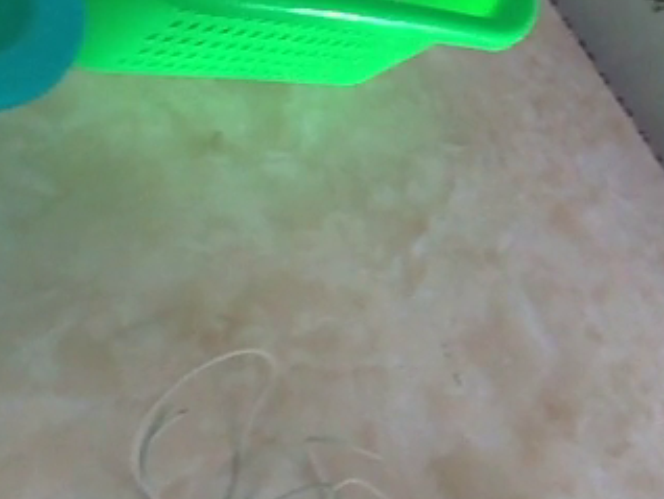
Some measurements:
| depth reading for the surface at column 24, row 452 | 256 mm |
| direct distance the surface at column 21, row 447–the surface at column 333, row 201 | 180 mm |
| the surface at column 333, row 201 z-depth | 384 mm |
